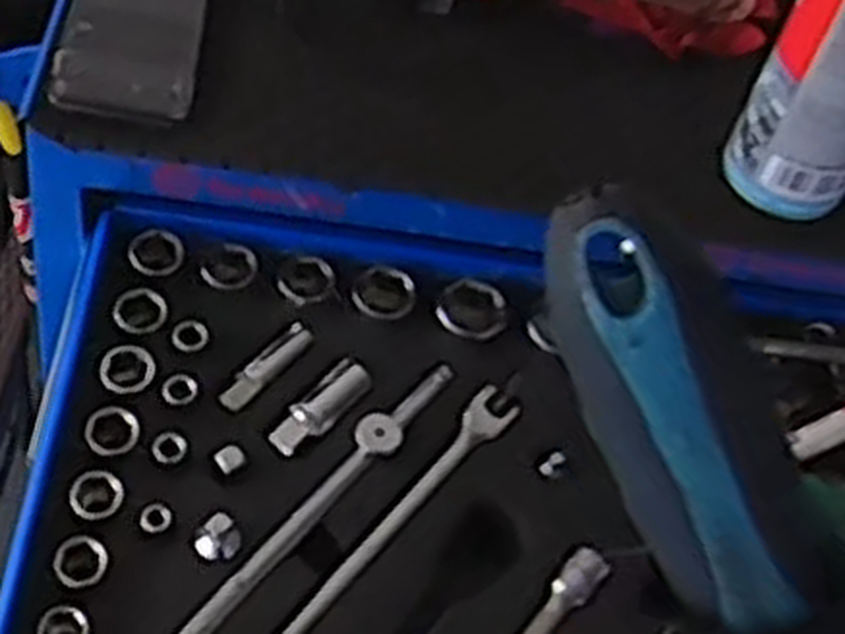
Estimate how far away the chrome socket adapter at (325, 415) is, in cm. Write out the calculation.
Opposite edges: (272, 450), (367, 370)
Actual size ≈ 6.4 cm
Size in pixels = √((367 − 272)² + (450 − 370)²) = 124 px
Focal length ≈ 1310 px
Distance = focal length × actual size ÷ size in pixels = 1310 × 6.4 ÷ 124 = 67.6 cm
